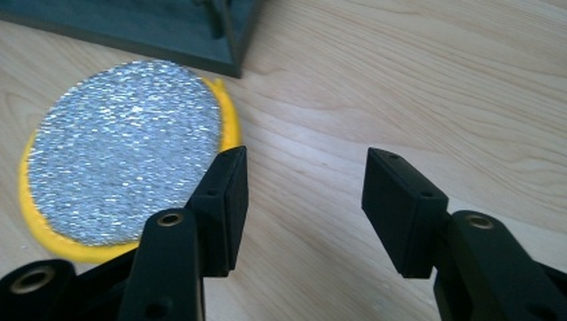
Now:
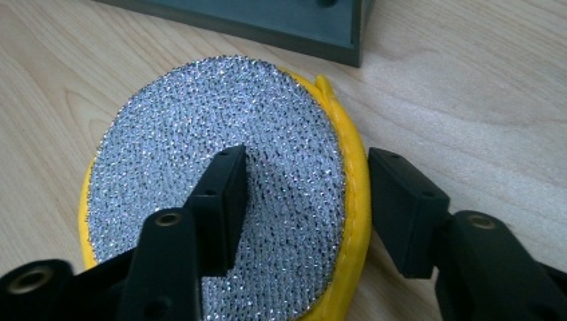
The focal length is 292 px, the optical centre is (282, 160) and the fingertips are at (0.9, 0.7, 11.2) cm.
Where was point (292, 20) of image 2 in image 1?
[192, 46]
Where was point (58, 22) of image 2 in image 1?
[6, 42]
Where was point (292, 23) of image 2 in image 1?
[195, 49]
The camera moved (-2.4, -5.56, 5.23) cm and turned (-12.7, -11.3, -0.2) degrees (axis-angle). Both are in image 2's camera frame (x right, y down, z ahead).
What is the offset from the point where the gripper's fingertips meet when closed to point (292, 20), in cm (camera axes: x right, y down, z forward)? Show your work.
Same point in image 1: (192, 46)
Lens distortion: small
With the camera's turn undone = (192, 46) rotated by (12.7, 11.3, 0.2) degrees = (246, -30)
Parallax in y = -30 − 20 = -50 px
Pixels from centre = -30 − 160 = -190 px
Depth = (focal length × move down − pixels from centre × move ahead) / parallax = (292 × (-5.56) − (-190) × 5.23) / (-50) = (-1623.52 − (-993.7)) / (-50) = -629.82 / (-50) = 12.6 cm
Right of the camera = (x − centre x) × depth / focal length = (292 − 282) × 12.6 / 292 = 0.4 cm
Down from the camera = (y − centre y) × depth / focal length = (20 − 160) × 12.6 / 292 = -6.0 cm
Offset = (right, down, depth) − fingertips = (0.4, -6.0, 12.6) − (0.9, 0.7, 11.2) = (-0.5, -6.7, 1.4) cm
If I closed now, would that point be between the fingertips? no
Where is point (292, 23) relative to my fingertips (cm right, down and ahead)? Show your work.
Same point in image 1: (195, 49)
Lens distortion: small
With the camera's turn undone = (195, 49) rotated by (12.7, 11.3, 0.2) degrees = (249, -27)
Parallax in y = -27 − 23 = -50 px
Pixels from centre = -27 − 160 = -187 px
Depth = (focal length × move down − pixels from centre × move ahead) / parallax = (292 × (-5.56) − (-187) × 5.23) / (-50) = (-1623.52 − (-978.01)) / (-50) = -645.51 / (-50) = 12.9 cm
Right of the camera = (x − centre x) × depth / focal length = (292 − 282) × 12.9 / 292 = 0.4 cm
Down from the camera = (y − centre y) × depth / focal length = (23 − 160) × 12.9 / 292 = -6.1 cm
Offset = (right, down, depth) − fingertips = (0.4, -6.1, 12.9) − (0.9, 0.7, 11.2) = (-0.5, -6.8, 1.7) cm
If I closed now, would that point be between the fingertips? no
